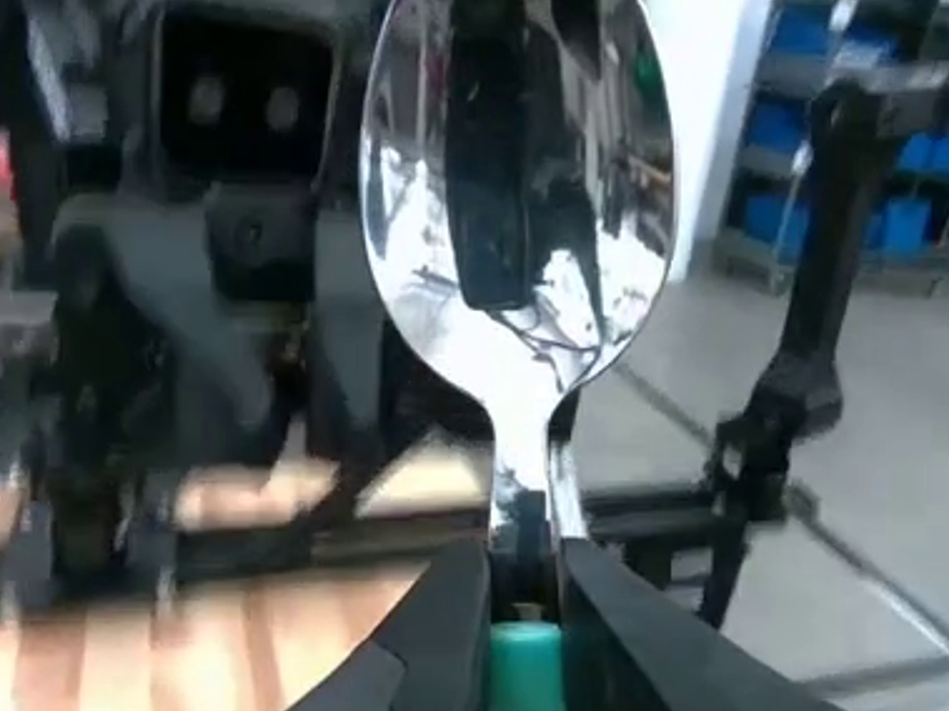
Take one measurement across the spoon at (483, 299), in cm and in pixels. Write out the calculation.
Actual size ~ 3.5 cm
Edge pixels: (384, 299), (654, 299)
Size in the image = 654 - 384 = 270 px
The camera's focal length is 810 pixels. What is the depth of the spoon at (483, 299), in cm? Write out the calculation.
Depth = focal length * actual size / size in the image = 810 * 3.5 / 270 = 10.5 cm
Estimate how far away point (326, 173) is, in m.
0.209
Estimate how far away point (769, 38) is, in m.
4.531
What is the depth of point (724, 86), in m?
4.421
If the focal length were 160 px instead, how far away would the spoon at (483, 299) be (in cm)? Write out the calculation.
Depth = focal length * actual size / size in the image = 160 * 3.5 / 270 = 2.1 cm
